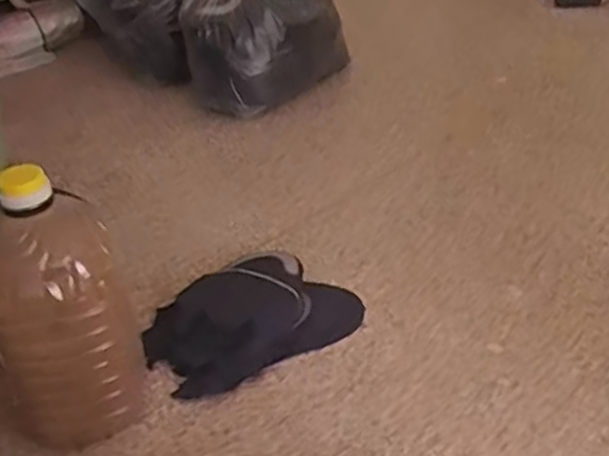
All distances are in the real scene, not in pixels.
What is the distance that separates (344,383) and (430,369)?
13.1 centimetres

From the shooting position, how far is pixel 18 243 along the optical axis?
814 millimetres

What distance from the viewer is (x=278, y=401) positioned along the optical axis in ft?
3.319

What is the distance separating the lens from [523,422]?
96.8 cm

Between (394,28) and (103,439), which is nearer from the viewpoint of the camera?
(103,439)

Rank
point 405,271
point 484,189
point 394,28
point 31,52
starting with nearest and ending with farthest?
point 405,271, point 484,189, point 31,52, point 394,28

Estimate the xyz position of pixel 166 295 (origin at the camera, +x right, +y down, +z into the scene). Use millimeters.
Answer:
(-226, 111, 1161)

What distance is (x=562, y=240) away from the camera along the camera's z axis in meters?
1.230

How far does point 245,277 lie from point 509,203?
527 mm

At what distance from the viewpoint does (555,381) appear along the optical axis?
1.011 meters

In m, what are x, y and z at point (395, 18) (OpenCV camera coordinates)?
(0.224, -0.513, 1.717)

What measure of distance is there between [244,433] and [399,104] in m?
0.813

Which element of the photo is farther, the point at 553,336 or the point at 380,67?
the point at 380,67

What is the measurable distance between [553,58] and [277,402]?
1.141 meters

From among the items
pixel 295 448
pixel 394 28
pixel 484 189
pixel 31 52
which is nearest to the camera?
pixel 295 448

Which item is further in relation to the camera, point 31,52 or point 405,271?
point 31,52

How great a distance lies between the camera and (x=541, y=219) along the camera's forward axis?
127.5 cm

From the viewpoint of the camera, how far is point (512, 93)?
1.552 m

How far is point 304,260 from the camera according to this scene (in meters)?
1.196

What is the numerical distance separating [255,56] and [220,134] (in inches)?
6.81

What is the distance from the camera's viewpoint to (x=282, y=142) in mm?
1406

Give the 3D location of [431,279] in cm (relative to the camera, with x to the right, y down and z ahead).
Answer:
(21.1, 8.6, 116.7)

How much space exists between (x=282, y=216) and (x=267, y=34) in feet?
1.318
